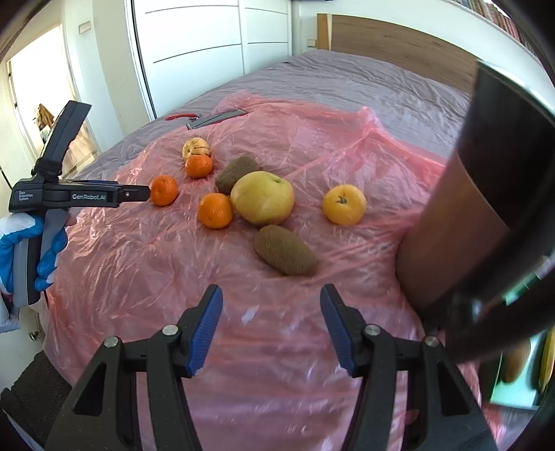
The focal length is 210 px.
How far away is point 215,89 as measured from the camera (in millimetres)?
708

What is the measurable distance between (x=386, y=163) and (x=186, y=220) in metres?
0.313

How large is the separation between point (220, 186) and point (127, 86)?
3.373 feet

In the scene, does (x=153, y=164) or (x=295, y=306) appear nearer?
(x=295, y=306)

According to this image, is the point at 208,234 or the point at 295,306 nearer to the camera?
the point at 295,306

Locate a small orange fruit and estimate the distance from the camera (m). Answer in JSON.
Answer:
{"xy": [344, 205], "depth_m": 0.236}

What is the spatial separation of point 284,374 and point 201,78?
128.7 cm

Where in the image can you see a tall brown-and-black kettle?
[479, 194]

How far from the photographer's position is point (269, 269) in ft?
0.717

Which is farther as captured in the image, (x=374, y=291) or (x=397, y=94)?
(x=397, y=94)

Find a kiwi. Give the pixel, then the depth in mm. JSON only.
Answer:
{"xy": [285, 255], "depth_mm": 211}

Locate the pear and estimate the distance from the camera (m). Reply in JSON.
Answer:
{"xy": [263, 198], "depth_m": 0.235}

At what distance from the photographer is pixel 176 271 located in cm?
21.5

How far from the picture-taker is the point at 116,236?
0.250 m

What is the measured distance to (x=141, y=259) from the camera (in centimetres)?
22.3

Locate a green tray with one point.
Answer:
[507, 394]

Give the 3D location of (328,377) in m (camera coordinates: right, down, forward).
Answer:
(0.047, 0.117, 0.140)

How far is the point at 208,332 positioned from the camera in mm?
90

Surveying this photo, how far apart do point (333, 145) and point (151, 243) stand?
12.64 inches

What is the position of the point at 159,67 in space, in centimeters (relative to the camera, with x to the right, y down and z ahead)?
(-52.3, -77.7, 67.5)

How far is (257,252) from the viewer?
22.9 centimetres

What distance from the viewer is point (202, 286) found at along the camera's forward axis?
0.205 metres
